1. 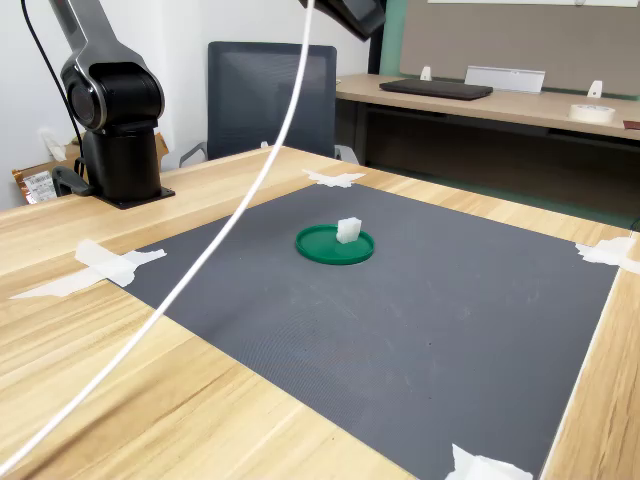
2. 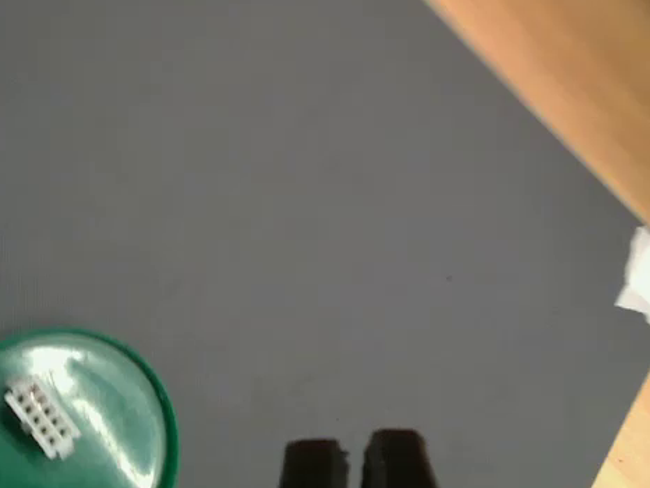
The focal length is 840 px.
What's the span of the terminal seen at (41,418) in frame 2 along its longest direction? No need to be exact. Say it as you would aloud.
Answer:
Three centimetres.
